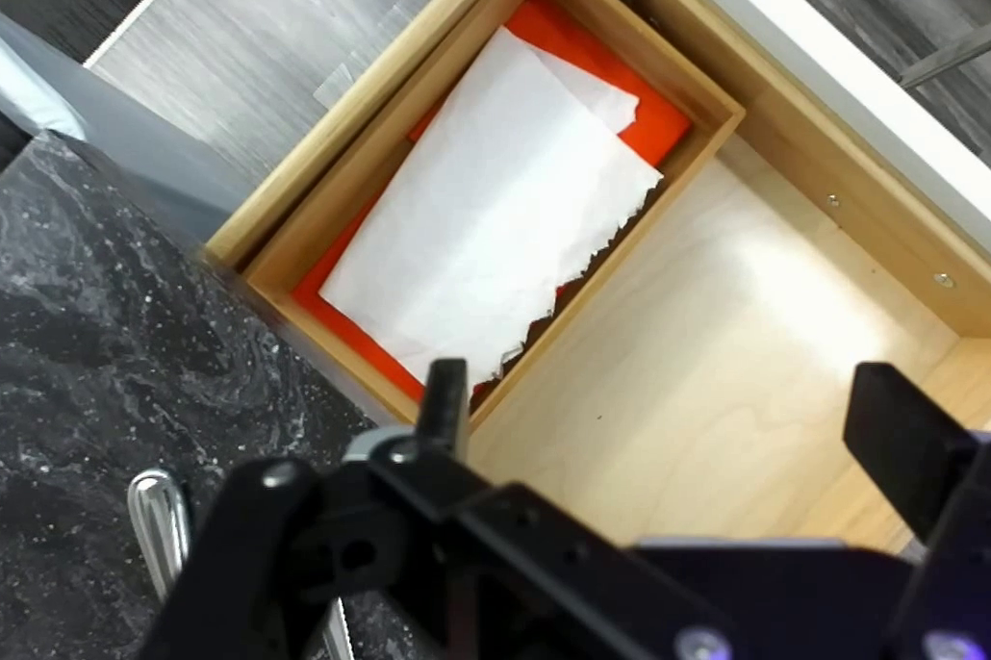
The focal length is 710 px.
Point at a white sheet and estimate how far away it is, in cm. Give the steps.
Position in the image: (518, 187)
Edge pixels: (380, 343), (581, 104)
Apparent span = √((581 − 380)² + (343 − 104)²) = 312 px
True span ≈ 19.1 cm
Depth = focal length × true span ÷ apparent span = 710 × 19.1 ÷ 312 = 43.5 cm
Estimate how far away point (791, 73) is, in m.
0.37
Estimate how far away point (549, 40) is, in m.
0.43
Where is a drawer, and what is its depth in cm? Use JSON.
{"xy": [791, 268], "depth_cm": 45.3}
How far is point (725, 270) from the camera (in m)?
0.45
